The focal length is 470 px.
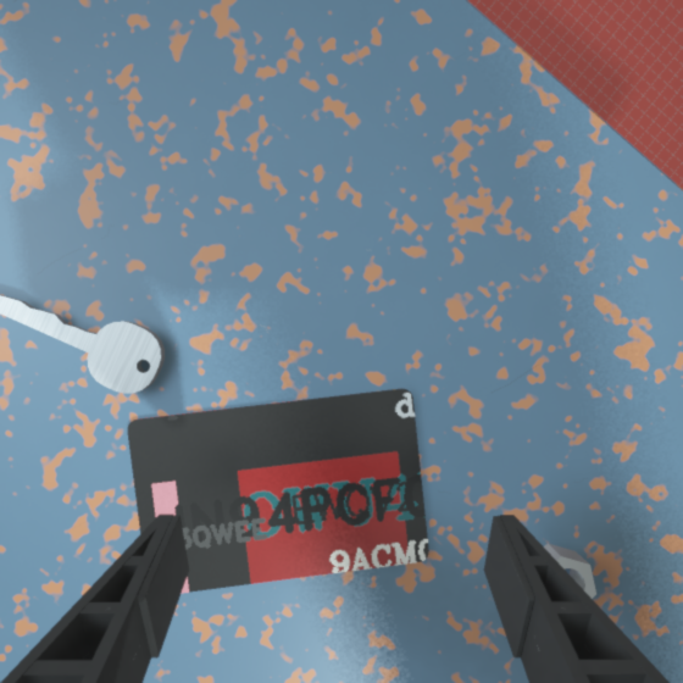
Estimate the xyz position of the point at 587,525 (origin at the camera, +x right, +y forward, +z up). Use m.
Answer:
(0.077, 0.146, -0.058)

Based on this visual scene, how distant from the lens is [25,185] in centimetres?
13.5

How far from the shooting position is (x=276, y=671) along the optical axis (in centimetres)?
14.4

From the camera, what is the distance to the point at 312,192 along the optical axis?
139mm

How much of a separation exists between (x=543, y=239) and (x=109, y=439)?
14.4 centimetres

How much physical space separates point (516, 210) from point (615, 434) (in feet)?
0.251

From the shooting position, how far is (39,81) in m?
0.135

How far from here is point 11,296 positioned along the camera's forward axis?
136 mm

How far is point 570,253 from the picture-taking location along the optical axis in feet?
0.469

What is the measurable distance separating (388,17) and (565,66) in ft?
3.175

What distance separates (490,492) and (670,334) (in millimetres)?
74

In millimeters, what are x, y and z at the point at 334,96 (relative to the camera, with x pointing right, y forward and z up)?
(-2, 138, 73)

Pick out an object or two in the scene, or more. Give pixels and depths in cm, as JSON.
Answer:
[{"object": "card", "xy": [286, 487], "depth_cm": 14.1}, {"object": "key", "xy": [104, 346], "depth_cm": 13.4}]

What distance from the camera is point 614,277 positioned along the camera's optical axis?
0.144 metres

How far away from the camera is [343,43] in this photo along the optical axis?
5.43 inches
